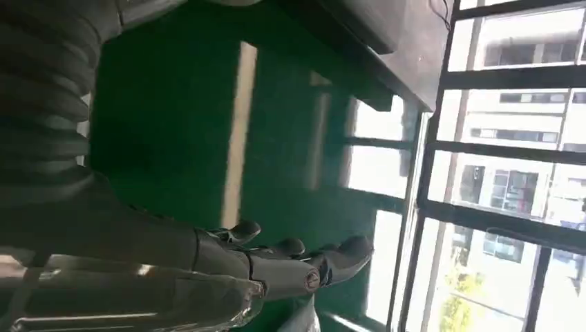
Query: Need depth of the surface at (372, 33) from the camera. Report lengths in inches. No need to be exact. Leave out the unit.
Result: 15
Query: Compute the depth of the surface at (247, 215) in camera coordinates. Report lengths in inches. No need to be exact. Leave out the unit.
Result: 14
Query: What distance separates the surface at (372, 33) from the surface at (247, 215)? Report lengths in inches. No need to be exact. Leave out the unit.
Result: 11
